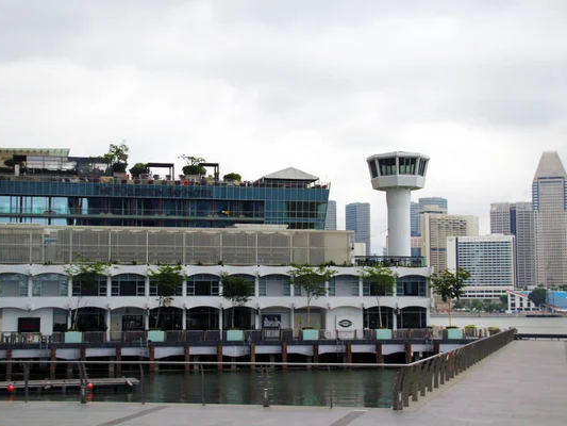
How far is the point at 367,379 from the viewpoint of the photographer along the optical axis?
37.3 meters

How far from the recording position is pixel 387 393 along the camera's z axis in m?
48.0

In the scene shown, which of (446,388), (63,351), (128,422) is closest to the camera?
(128,422)

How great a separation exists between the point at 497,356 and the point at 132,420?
40.9 meters

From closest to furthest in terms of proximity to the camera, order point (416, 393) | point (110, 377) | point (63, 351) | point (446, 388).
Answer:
point (416, 393), point (446, 388), point (110, 377), point (63, 351)

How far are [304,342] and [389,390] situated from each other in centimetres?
2922

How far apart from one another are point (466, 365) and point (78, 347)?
40.5m

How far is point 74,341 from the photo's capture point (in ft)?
245

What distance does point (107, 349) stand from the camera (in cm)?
7538

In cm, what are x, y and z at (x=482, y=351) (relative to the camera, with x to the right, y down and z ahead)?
(1262, 881, 5422)

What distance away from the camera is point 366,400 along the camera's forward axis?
39016 millimetres

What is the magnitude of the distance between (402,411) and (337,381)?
12.9 feet

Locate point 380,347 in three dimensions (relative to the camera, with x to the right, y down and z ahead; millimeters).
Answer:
(9069, 12611, 79926)

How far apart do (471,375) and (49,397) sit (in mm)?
20038

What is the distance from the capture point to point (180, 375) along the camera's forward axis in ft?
99.1

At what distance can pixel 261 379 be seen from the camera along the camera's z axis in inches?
1087

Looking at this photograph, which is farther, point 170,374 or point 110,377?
point 110,377

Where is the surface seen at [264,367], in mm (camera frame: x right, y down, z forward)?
(-616, 4981, 27401)

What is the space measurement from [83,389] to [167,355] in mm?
48186

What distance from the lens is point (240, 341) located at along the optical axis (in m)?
77.6

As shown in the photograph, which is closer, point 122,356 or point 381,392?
point 381,392

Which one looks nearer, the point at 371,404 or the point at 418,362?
the point at 418,362

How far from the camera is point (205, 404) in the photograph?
27.9 meters
